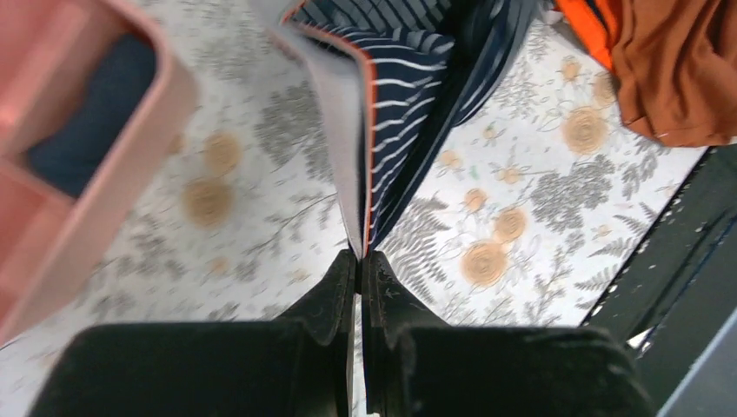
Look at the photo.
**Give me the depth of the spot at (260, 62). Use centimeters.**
around 29.1 centimeters

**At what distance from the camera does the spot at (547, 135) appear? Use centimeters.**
around 32.3 centimeters

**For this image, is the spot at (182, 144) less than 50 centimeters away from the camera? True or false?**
true

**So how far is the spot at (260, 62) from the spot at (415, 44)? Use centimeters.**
around 19.1 centimeters

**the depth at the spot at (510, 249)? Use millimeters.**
around 330 millimeters

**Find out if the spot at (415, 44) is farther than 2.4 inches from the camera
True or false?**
true

